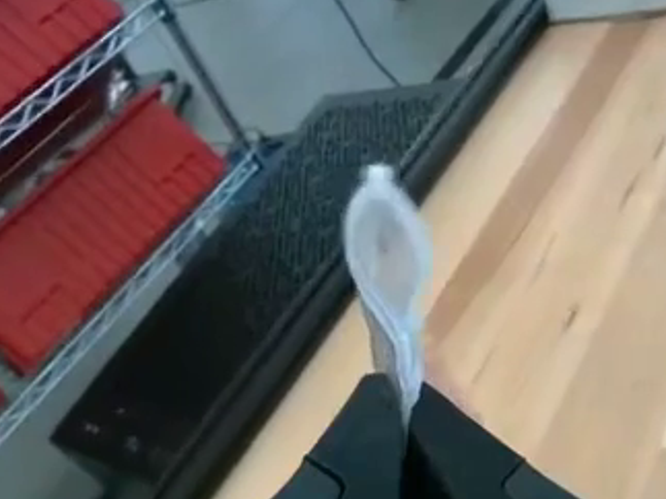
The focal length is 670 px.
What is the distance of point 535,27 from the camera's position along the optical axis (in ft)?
1.752

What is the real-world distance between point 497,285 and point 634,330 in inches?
3.04

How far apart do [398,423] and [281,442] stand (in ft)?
0.871

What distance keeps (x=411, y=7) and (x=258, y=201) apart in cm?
207.0

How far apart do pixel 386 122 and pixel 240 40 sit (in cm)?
264.6

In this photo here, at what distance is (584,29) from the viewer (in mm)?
517

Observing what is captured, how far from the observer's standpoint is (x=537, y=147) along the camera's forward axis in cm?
43.4

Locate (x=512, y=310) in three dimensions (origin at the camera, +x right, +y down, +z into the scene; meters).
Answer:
(0.091, 0.031, 0.339)

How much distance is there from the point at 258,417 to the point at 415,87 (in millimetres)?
648

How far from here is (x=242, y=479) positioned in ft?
1.077

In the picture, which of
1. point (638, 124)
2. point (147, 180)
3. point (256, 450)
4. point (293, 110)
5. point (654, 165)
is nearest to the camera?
point (256, 450)

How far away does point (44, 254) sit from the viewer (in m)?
1.144

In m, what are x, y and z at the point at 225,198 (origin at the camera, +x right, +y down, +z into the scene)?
(-0.208, -0.096, 1.311)

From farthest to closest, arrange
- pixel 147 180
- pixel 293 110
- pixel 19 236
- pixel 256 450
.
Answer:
pixel 293 110 → pixel 147 180 → pixel 19 236 → pixel 256 450

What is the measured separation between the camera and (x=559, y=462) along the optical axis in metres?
0.266

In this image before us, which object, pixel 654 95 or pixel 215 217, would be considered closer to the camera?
pixel 654 95

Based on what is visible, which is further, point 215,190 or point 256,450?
point 215,190

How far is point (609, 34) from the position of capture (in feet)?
1.629

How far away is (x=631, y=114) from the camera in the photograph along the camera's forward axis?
16.41 inches

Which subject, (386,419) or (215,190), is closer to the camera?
(386,419)

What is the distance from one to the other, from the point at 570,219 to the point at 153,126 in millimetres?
1061

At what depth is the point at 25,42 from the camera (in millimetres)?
1046

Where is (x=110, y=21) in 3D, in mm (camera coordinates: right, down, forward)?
(-363, -370, 1115)
